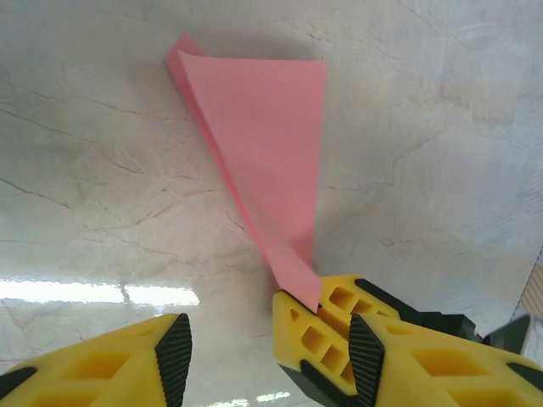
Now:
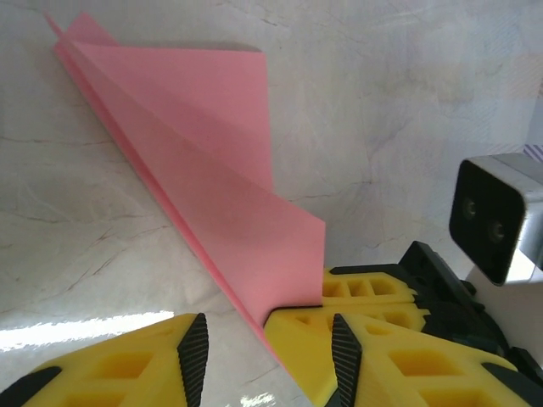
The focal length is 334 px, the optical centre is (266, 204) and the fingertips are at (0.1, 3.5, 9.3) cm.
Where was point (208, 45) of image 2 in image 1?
[270, 55]
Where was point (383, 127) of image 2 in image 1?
[411, 136]
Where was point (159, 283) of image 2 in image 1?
[200, 234]
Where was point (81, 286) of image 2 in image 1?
[145, 223]
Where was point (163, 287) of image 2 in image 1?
[202, 237]
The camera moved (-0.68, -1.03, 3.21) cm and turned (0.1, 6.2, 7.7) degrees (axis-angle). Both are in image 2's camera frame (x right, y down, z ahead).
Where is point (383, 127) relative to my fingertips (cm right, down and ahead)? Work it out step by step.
In image 1: (411, 136)
Lens distortion: small
Without the rotation = (411, 136) rotated by (-0.1, -6.2, -7.7) degrees = (360, 123)
Shift in x = 360 − 383 = -23 px
Pixels from centre = 360 − 266 = 94 px
Depth = (focal length × move right − pixels from centre × move ahead) / shift = (334 × (-0.68) − 94 × 3.21) / (-23) = (-227.12 − 301.74) / (-23) = -528.86 / (-23) = 23.0 cm
Right of the camera = (x − centre x) × depth / focal length = (383 − 266) × 23.0 / 334 = 8.1 cm
Down from the camera = (y − centre y) × depth / focal length = (127 − 204) × 23.0 / 334 = -5.3 cm
From the fingertips = (right, down, depth) − fingertips = (8.1, -5.3, 23.0) − (0.1, 3.5, 9.3) = (8.0, -8.8, 13.7) cm
Between the fingers? no
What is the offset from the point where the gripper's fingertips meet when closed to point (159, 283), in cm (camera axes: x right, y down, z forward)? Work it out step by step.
In image 1: (200, 234)
Lens distortion: small
Without the rotation = (200, 234) rotated by (-0.1, -6.2, -7.7) degrees = (166, 247)
Shift in y = 247 − 283 = -36 px
Pixels from centre = 247 − 204 = 43 px
Depth = (focal length × move down − pixels from centre × move ahead) / shift = (334 × (-1.03) − 43 × 3.21) / (-36) = (-344.02 − 138.03) / (-36) = -482.05 / (-36) = 13.4 cm
Right of the camera = (x − centre x) × depth / focal length = (159 − 266) × 13.4 / 334 = -4.3 cm
Down from the camera = (y − centre y) × depth / focal length = (283 − 204) × 13.4 / 334 = 3.2 cm
From the fingertips = (right, down, depth) − fingertips = (-4.3, 3.2, 13.4) − (0.1, 3.5, 9.3) = (-4.4, -0.3, 4.1) cm
Between the fingers? no
